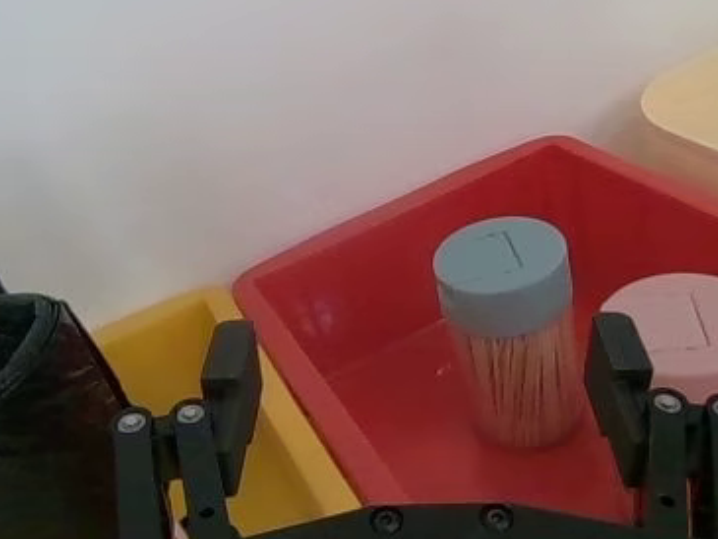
- How far off is the spot at pixel (189, 69) from the spot at pixel (323, 439)? Use centimetres.
= 16.1
- Depth of the spot at pixel (42, 335) from the viewer? Use centimetres.
= 15.8
- From where this photo was taken, how far away is the spot at pixel (323, 439)? Use centimetres.
= 24.4
- distance camera the spot at pixel (335, 211)
Use centimetres.
= 36.8
- 20 cm: is the spot at pixel (189, 69) farther than that from the camera? Yes or no?
= Yes.
